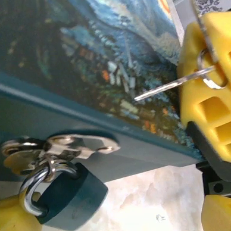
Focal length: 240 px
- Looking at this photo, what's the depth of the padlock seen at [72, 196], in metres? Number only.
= 0.078
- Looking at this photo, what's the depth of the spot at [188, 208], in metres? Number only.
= 0.256
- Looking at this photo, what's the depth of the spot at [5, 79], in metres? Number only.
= 0.042
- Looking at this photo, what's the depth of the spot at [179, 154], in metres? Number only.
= 0.092
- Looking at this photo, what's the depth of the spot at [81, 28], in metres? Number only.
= 0.063
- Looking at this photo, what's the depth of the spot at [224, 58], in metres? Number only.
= 0.079
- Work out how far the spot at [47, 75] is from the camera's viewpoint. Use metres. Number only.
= 0.049
